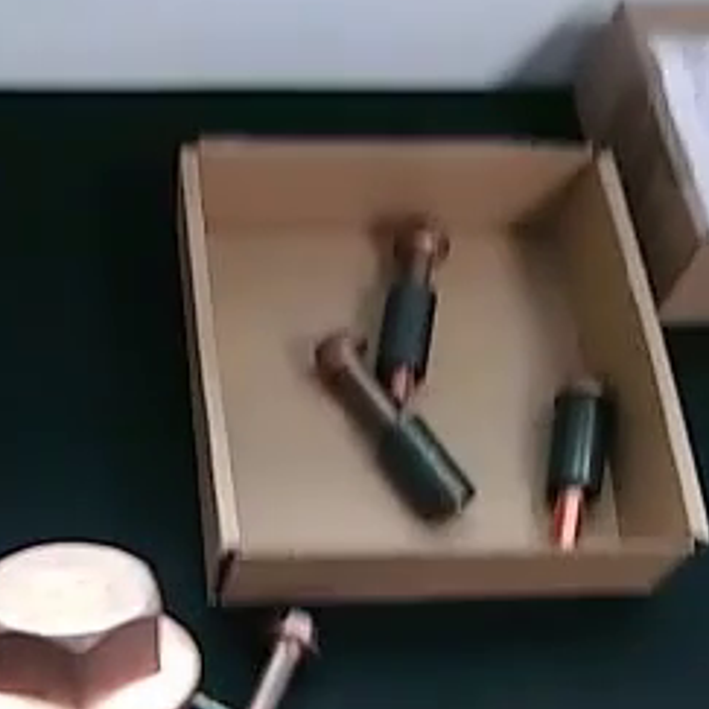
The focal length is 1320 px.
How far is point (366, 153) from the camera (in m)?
0.560
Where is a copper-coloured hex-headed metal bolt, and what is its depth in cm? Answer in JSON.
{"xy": [71, 669], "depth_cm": 11.4}
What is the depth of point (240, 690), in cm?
47.9
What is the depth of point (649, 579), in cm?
50.9
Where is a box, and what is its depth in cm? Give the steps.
Pixel: (544, 301)
Endpoints: (193, 375), (662, 358)
Apparent size = √((662 − 193)² + (375 − 358)²) = 469 px
Actual size ≈ 19.0 cm
Depth = focal length × actual size ÷ apparent size = 1320 × 19.0 ÷ 469 = 53.5 cm
